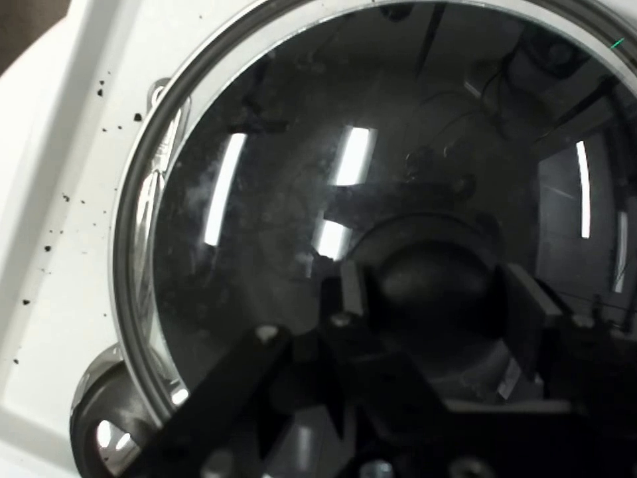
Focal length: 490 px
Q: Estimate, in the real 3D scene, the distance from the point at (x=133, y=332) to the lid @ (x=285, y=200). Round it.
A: 9 centimeters
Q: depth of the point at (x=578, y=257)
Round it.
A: 21 centimeters
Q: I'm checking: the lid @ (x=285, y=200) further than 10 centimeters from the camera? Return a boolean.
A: true
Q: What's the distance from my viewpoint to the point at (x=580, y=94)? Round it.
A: 20 centimeters
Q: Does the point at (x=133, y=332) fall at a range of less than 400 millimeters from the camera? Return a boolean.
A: true
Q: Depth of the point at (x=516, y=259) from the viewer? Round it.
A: 21 centimeters
